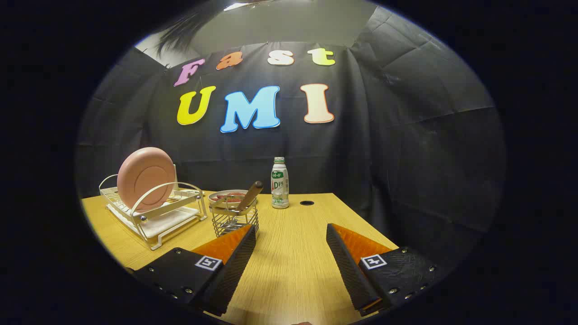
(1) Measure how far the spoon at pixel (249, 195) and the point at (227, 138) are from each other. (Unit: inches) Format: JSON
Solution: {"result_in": 26.2}
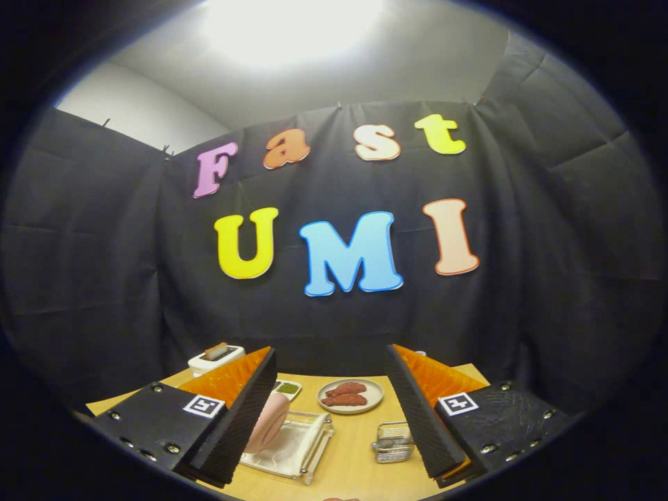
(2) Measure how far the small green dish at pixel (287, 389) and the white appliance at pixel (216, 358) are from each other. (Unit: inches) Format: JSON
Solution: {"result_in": 10.4}
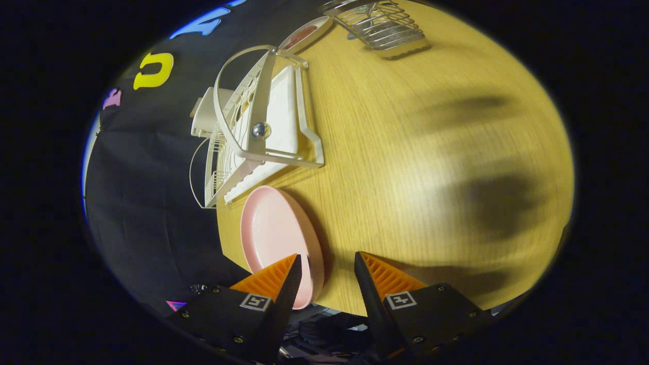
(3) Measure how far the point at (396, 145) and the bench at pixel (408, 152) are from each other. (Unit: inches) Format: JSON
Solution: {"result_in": 0.5}
